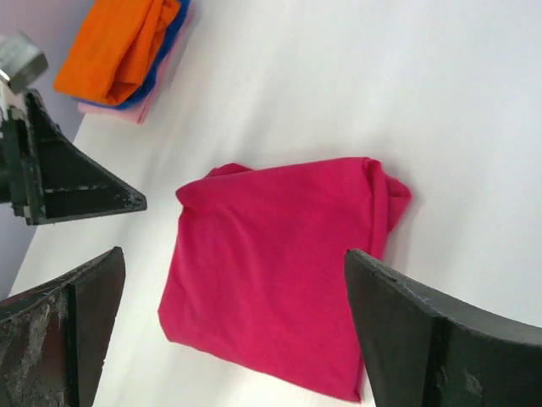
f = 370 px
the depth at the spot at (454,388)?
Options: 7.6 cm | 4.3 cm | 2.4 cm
7.6 cm
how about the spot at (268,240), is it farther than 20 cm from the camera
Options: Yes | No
Yes
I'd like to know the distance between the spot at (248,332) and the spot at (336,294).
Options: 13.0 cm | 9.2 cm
9.2 cm
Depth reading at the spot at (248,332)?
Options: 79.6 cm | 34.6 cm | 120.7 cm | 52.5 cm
34.6 cm
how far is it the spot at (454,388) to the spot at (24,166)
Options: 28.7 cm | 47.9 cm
28.7 cm
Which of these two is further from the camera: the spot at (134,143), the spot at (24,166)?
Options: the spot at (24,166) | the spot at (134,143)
the spot at (134,143)
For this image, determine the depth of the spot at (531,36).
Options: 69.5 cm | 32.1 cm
32.1 cm
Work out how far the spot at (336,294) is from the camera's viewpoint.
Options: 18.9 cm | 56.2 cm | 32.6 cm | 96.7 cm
32.6 cm
